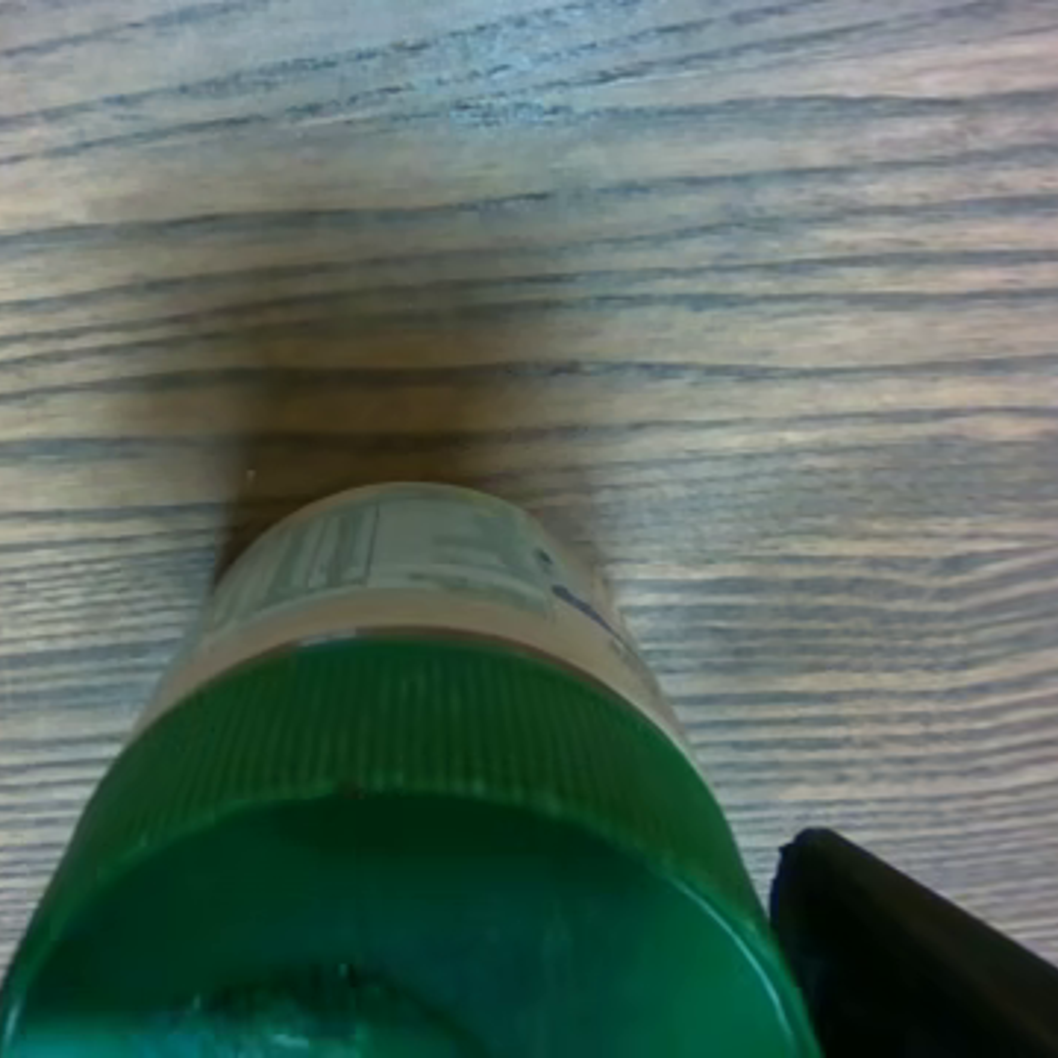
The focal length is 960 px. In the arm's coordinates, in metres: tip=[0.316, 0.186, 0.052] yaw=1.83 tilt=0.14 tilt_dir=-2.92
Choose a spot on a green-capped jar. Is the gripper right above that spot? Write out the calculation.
Green-capped jar: pixel (407, 865)
Where the gripper would land: (393, 639)
Gap right in the picture ≈ 0.001 m
Gap up in the picture ≈ 0.020 m, after correcting for the viewing angle (in raw pixels, the point is below the landing spot)
Picture right, in the arm's axes = (cos(yaw), sin(yaw)) = (cos(1.83), sin(1.83)) = (-0.256, 0.967)
Picture up, in the arm's axes = (-sin(yaw), cos(yaw)) = (-0.967, -0.256)
Move = gap right × picture right + gap up × picture up = 0.001 × (-0.256, 0.967) + 0.020 × (-0.967, -0.256) = (-0.020, -0.004) m
Goal = tip + move = (0.316, 0.186) + (-0.020, -0.004) = (0.296, 0.182) m
Length of the move = √((-0.020)² + (-0.004)²) = 0.02040 m
Lined up (within 0.02 m)? 0.02040 ≥ 0.02, so no
